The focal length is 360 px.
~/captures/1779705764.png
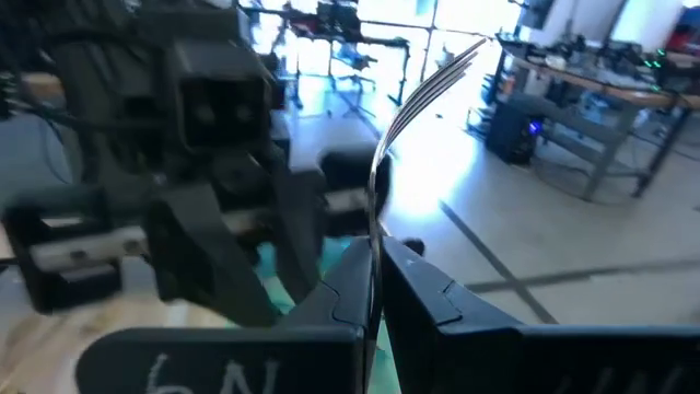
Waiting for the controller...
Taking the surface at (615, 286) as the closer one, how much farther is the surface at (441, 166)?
4.0ft

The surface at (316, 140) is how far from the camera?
10.7ft

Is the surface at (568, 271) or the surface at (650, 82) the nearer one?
The surface at (568, 271)

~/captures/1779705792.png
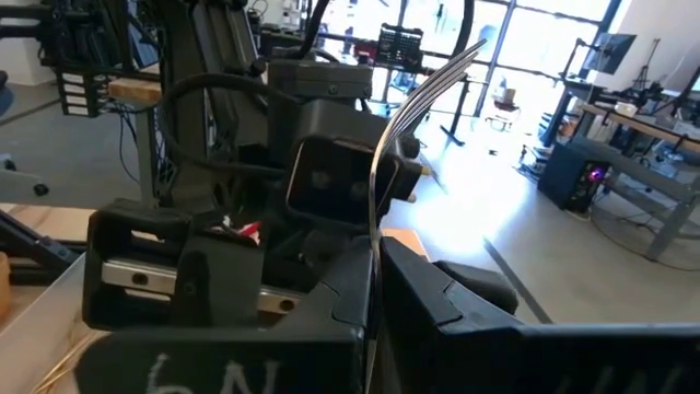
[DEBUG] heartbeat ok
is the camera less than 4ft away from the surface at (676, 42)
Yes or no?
No

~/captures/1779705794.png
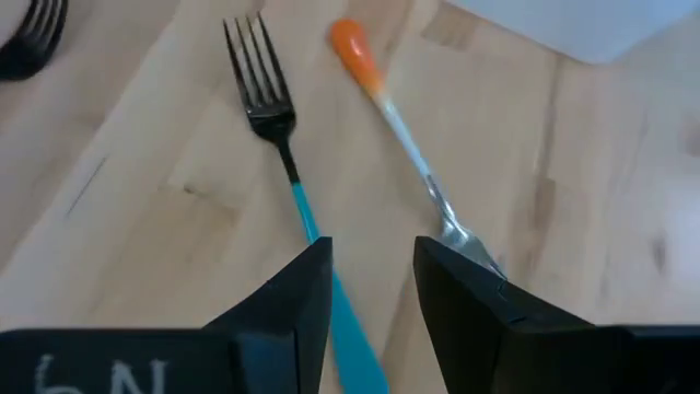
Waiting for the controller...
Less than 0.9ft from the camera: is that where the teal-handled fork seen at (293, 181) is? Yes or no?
Yes

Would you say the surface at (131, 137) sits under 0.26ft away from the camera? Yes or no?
No

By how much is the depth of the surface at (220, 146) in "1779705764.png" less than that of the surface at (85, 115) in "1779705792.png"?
4.2ft

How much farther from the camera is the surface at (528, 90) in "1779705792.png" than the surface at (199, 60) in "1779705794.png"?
13.3ft

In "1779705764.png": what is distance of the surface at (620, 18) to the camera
10.8ft

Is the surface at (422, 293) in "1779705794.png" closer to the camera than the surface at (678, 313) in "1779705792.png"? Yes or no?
Yes

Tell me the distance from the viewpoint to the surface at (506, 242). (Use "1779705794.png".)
0.6ft

